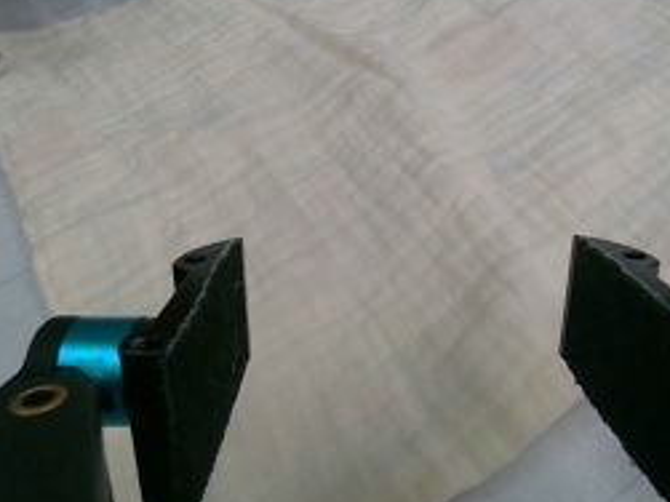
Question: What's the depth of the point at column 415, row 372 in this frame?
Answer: Its depth is about 15.0 cm.

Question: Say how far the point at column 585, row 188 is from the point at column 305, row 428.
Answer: The distance is about 11.3 cm.

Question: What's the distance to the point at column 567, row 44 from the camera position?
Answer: The camera is 22.7 cm from the point at column 567, row 44.

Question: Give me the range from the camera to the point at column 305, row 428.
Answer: I'd say 14.5 cm.

